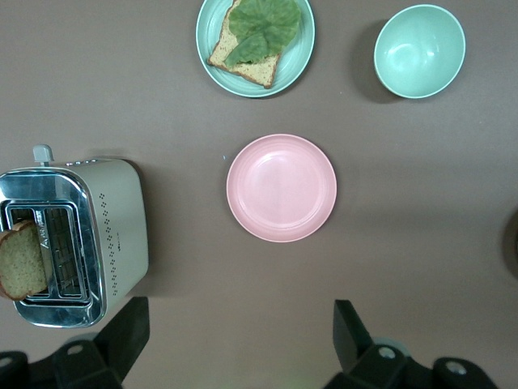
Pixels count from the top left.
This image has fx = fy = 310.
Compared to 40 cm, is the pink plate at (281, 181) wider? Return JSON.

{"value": false}

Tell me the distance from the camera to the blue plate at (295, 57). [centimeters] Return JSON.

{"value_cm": 53.5}

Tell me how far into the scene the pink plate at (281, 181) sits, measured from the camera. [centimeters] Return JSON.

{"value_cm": 58.6}

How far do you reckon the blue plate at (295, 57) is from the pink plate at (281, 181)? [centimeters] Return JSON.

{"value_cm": 21.8}

